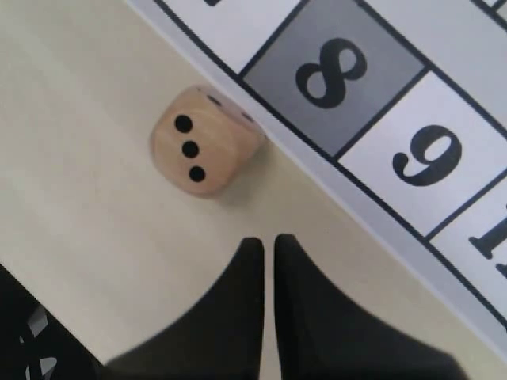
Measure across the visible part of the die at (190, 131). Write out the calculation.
Actual size ≈ 2.9 cm
Edge pixels: (165, 111), (237, 170)
Apparent size = √((237 - 165)² + (170 - 111)²) = 93 px
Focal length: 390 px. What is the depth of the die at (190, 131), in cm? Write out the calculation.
Depth = focal length × actual size / apparent size = 390 × 2.9 / 93 = 12.2 cm
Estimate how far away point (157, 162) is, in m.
0.126
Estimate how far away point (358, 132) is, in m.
0.142
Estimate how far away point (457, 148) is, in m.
0.139
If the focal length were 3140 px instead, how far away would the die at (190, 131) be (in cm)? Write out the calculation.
Depth = focal length × actual size / apparent size = 3140 × 2.9 / 93 = 97.9 cm
